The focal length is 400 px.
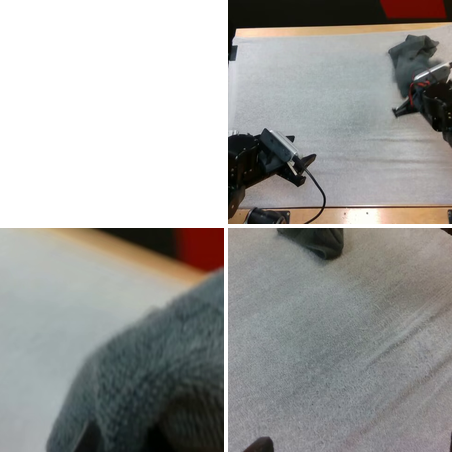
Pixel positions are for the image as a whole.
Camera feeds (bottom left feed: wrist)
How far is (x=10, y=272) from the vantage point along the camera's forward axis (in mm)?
459

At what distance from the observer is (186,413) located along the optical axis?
0.345 feet

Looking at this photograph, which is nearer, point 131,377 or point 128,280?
point 131,377

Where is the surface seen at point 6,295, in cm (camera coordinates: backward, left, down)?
(-43.7, 11.6, -4.8)

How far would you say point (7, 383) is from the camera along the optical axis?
0.371 metres

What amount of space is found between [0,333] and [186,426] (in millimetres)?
328

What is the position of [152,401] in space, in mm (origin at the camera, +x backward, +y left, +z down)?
(-100, -10, 15)

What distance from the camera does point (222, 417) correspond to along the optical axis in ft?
0.338

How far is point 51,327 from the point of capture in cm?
42.1

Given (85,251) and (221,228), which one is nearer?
(85,251)

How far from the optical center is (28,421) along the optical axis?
0.351m

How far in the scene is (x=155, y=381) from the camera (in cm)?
10.2

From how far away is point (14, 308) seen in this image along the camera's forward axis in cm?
42.8

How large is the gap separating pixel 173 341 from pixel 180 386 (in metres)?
0.012

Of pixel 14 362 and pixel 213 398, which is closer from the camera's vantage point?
pixel 213 398

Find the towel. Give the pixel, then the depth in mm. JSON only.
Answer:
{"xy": [210, 378], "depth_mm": 101}

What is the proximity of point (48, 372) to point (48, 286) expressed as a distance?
11.8 centimetres

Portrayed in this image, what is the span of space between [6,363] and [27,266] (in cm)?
13.9
